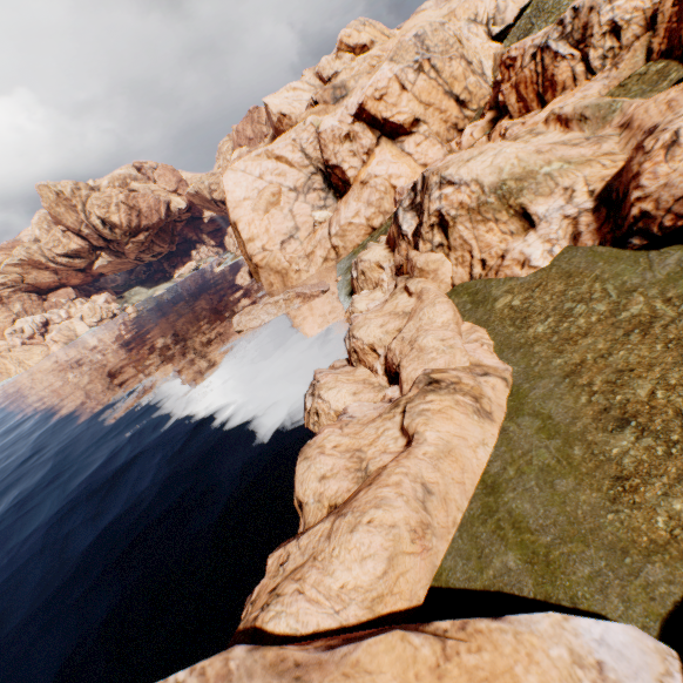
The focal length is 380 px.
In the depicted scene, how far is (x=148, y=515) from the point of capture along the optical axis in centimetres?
2354

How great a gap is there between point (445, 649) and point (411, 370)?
1218 centimetres

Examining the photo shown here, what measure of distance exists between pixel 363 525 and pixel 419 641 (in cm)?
277

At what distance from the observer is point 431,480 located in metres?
11.3

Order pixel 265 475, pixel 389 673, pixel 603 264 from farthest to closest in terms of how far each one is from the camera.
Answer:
pixel 265 475 → pixel 603 264 → pixel 389 673

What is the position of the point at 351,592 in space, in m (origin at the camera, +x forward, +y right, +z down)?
(8.97, 0.23, 5.93)

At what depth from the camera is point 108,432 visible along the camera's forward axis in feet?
128

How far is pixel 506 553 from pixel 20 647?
24.1 m

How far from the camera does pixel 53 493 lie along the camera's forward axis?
107 ft

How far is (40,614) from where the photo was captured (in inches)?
802

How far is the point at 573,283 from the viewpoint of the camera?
18150mm

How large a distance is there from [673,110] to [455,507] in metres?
23.4

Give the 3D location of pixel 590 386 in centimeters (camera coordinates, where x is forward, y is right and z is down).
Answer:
(1382, 914, 164)

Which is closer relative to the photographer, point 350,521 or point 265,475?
point 350,521

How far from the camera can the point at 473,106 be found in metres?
56.5

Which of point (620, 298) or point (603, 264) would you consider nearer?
point (620, 298)

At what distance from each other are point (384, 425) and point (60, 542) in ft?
82.7

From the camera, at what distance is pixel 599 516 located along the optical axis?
1061 cm

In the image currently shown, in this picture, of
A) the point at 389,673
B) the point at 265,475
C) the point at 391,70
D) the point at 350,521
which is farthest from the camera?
the point at 391,70

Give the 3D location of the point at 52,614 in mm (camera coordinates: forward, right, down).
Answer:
(19961, -15305, 14403)

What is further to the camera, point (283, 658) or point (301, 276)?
point (301, 276)

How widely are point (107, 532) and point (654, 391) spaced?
2963cm

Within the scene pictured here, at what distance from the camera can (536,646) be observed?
306 inches
